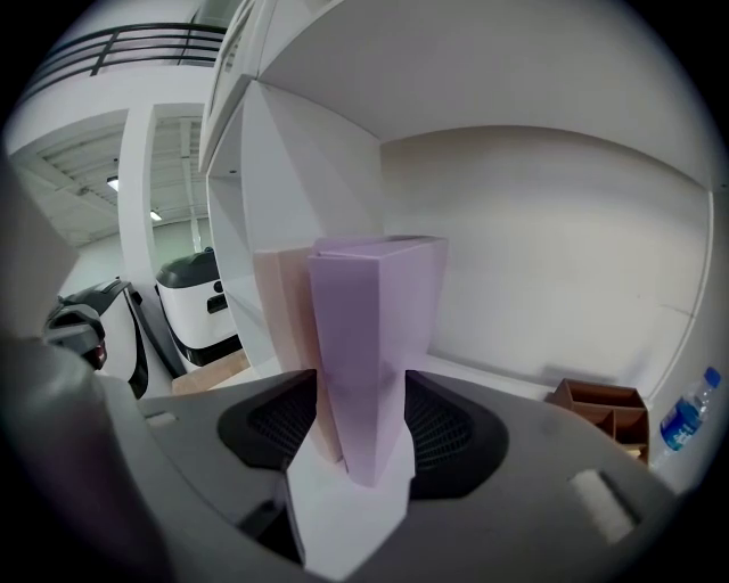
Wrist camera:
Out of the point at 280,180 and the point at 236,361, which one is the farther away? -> It's the point at 236,361.
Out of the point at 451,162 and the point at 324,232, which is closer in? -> The point at 324,232, it seems.
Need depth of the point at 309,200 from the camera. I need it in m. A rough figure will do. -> The depth is 0.17 metres.
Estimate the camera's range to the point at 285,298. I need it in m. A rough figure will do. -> About 0.11 metres.
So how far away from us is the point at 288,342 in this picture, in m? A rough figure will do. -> I'd estimate 0.13 metres.
